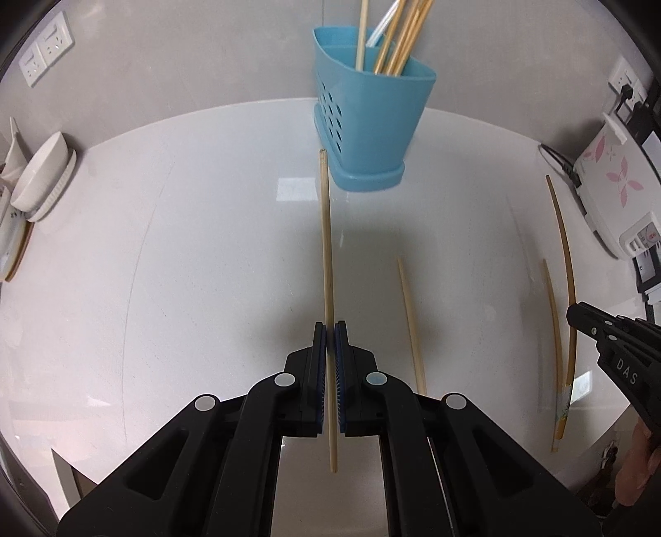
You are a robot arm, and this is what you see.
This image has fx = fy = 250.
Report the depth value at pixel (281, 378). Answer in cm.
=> 7.6 cm
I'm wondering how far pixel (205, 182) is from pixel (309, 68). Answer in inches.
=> 8.5 in
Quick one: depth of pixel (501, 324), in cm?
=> 21.9 cm
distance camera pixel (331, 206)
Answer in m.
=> 0.254 m
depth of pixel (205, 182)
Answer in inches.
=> 10.2 in
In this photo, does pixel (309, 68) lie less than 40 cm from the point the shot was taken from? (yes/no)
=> yes
